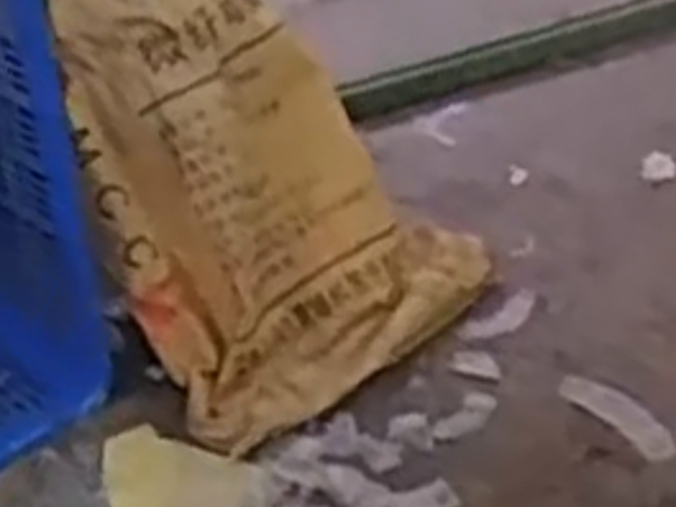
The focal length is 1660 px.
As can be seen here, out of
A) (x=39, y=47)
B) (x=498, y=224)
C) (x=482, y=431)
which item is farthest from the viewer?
(x=498, y=224)

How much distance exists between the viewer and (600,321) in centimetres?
192.3

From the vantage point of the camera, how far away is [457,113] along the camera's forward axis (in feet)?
7.110

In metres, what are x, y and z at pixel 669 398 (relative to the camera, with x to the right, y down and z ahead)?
(0.352, 0.153, 1.811)

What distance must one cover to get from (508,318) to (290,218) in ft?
0.889

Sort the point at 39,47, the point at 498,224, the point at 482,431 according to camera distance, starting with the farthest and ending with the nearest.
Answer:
the point at 498,224
the point at 482,431
the point at 39,47

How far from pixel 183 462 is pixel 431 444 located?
27.0 centimetres

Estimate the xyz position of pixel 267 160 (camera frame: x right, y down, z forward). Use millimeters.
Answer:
(-80, -106, 1892)

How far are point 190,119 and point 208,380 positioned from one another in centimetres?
28.7

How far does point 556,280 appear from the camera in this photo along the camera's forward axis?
1970mm

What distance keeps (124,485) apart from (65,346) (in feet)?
0.569

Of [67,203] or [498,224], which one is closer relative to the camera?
[67,203]

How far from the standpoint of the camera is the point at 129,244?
71.95 inches

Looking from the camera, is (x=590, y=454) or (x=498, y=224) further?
(x=498, y=224)

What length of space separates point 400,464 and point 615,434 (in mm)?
228

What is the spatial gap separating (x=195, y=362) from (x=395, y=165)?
1.429 feet

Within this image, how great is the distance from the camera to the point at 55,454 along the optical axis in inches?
70.19

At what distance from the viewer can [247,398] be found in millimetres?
1775

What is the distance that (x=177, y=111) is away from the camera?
5.914 feet

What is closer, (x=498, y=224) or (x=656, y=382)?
(x=656, y=382)

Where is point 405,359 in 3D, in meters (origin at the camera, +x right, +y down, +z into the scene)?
(0.076, 0.120, 1.901)

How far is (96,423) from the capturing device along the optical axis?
1.912 m

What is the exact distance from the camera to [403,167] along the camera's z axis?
7.009 feet
